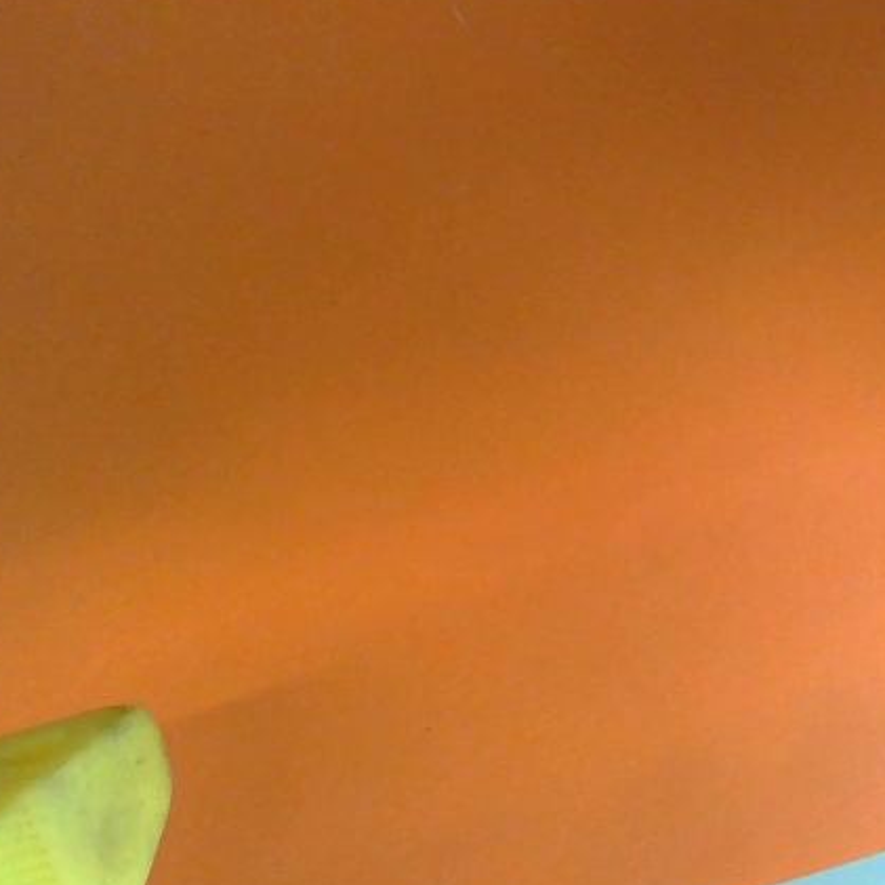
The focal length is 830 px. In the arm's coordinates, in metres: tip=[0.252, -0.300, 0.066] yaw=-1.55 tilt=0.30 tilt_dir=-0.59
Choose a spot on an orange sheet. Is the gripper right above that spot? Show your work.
Orange sheet: pixel (486, 377)
Going straight down, the gripper lands at: (504, 589)
Error right in the picture ≈ -0.002 m
Error up in the picture ≈ 0.036 m
Picture right, in the arm's axes = (cos(yaw), sin(yaw)) = (cos(-1.55), sin(-1.55)) = (0.021, -1.000)
Picture up, in the arm's axes = (-sin(yaw), cos(yaw)) = (1.000, 0.021)
Move = error right * picture right + error up * picture up = -0.002 * (0.021, -1.000) + 0.036 * (1.000, 0.021) = (0.036, 0.003) m
Goal = tip + move = (0.252, -0.300) + (0.036, 0.003) = (0.288, -0.297) m
Distance to move = sqrt(0.036^2 + 0.003^2) = 0.036 m
Lined up (within 0.02 m)? 0.036 >= 0.02, so no
